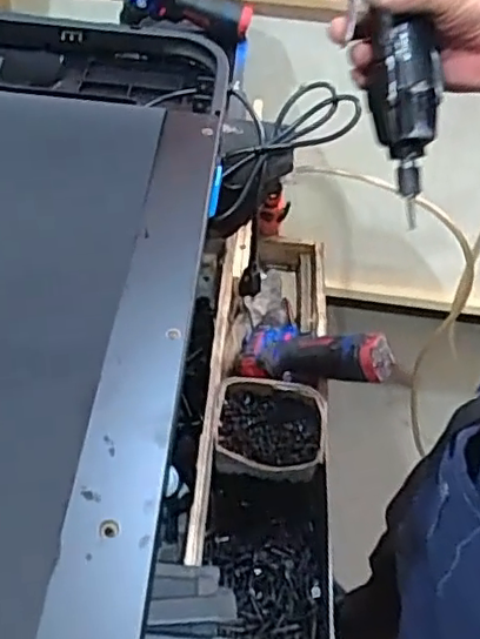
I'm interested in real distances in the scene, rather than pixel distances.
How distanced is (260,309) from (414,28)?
1.873 feet

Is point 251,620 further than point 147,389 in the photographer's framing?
Yes

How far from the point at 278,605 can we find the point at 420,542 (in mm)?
219

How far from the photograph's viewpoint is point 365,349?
858 millimetres

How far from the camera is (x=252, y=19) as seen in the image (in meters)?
1.128

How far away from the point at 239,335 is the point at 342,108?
35.1cm

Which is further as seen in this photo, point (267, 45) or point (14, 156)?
point (267, 45)

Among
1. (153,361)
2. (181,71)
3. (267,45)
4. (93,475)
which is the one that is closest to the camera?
(93,475)

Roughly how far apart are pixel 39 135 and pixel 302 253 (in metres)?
0.471

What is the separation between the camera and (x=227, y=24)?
1.135 metres

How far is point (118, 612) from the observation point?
43.7 cm

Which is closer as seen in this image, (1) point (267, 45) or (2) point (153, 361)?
(2) point (153, 361)

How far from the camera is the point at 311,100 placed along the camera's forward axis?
0.812 m

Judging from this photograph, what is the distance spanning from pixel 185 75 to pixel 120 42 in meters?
0.091

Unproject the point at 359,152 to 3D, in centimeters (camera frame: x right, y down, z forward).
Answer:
(14.3, -20.1, 84.2)

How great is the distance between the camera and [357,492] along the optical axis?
1517 mm

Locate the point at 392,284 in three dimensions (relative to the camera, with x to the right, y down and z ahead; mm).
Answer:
(347, -84, 1666)

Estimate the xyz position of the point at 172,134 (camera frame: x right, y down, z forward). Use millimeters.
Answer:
(-67, -184, 690)

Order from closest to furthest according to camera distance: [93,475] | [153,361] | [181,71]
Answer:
[93,475], [153,361], [181,71]

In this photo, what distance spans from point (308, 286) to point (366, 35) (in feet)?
1.823

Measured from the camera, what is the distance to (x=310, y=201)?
1.480 metres

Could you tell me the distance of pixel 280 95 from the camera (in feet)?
4.112

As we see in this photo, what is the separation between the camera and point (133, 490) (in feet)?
1.556
